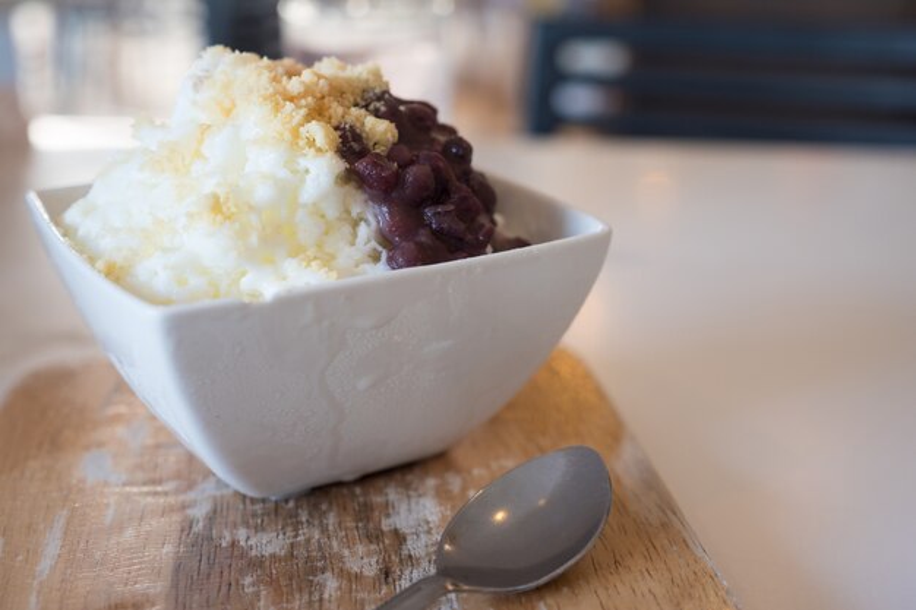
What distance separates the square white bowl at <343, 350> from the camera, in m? About 0.358 metres.
